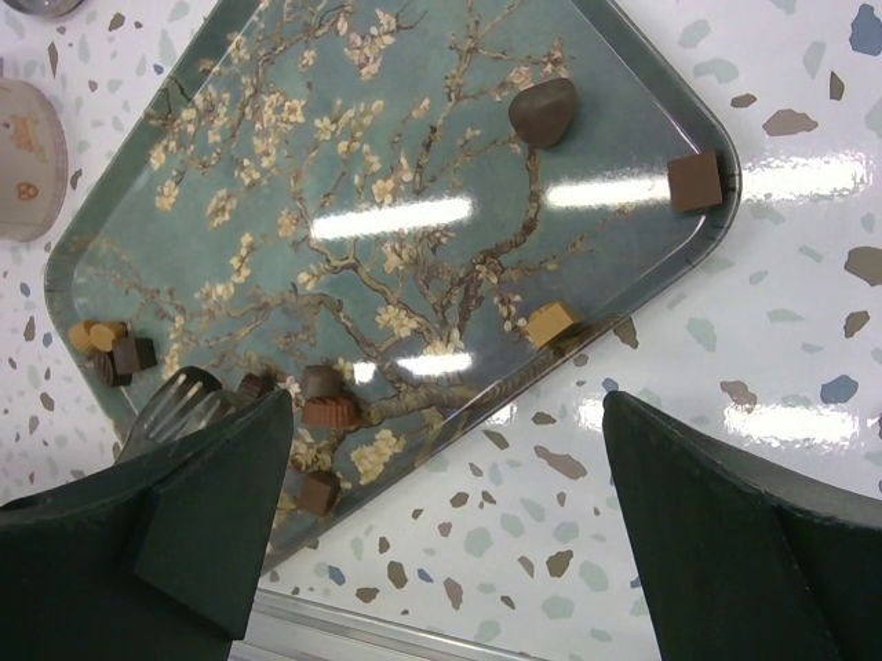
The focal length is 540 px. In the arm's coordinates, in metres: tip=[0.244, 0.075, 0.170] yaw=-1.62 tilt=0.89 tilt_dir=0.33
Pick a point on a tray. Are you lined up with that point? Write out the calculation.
Tray: pixel (323, 196)
Spot straight below the gripper: (562, 356)
Offset right in the picture ≈ -0.152 m
Offset up in the picture ≈ 0.093 m
Picture right, in the arm's axes = (cos(yaw), sin(yaw)) = (cos(-1.62), sin(-1.62)) = (-0.049, -0.999)
Picture up, in the arm's axes = (-sin(yaw), cos(yaw)) = (0.999, -0.049)
Move = offset right × picture right + offset up × picture up = -0.152 × (-0.049, -0.999) + 0.093 × (0.999, -0.049) = (0.100, 0.147) m
Goal = tip + move = (0.244, 0.075) + (0.100, 0.147) = (0.344, 0.222) m
Distance to move = √(0.100² + 0.147²) = 0.178 m
Lined up (within 0.02 m)? 0.178 ≥ 0.02, so no
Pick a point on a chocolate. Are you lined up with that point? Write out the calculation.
Chocolate: pixel (132, 351)
Spot straight below the gripper: (562, 356)
Offset right in the picture ≈ -0.318 m
Offset up in the picture ≈ -0.010 m
Picture right, in the arm's axes = (cos(yaw), sin(yaw)) = (cos(-1.62), sin(-1.62)) = (-0.049, -0.999)
Picture up, in the arm's axes = (-sin(yaw), cos(yaw)) = (0.999, -0.049)
Move = offset right × picture right + offset up × picture up = -0.318 × (-0.049, -0.999) + (-0.010) × (0.999, -0.049) = (0.006, 0.318) m
Goal = tip + move = (0.244, 0.075) + (0.006, 0.318) = (0.250, 0.393) m
Distance to move = √(0.006² + 0.318²) = 0.318 m
Lined up (within 0.02 m)? 0.318 ≥ 0.02, so no
